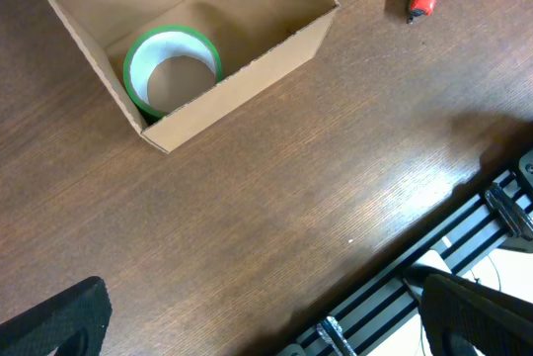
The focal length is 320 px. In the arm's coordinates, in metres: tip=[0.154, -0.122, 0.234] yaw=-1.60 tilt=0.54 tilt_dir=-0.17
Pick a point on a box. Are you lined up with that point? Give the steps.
Box: at (265, 34)
Going straight down, the gripper lands at: (248, 227)
Error right in the picture ≈ 0.015 m
Error up in the picture ≈ 0.213 m
Picture right, in the arm's axes = (cos(yaw), sin(yaw)) = (cos(-1.60), sin(-1.60)) = (-0.029, -1.000)
Picture up, in the arm's axes = (-sin(yaw), cos(yaw)) = (1.000, -0.029)
Move = error right × picture right + error up × picture up = 0.015 × (-0.029, -1.000) + 0.213 × (1.000, -0.029) = (0.213, -0.021) m
New position = tip + move = (0.154, -0.122) + (0.213, -0.021) = (0.367, -0.143) m
Length of the move = √(0.213² + (-0.021)²) = 0.214 m
Lined up (within 0.02 m)? 0.214 ≥ 0.02, so no
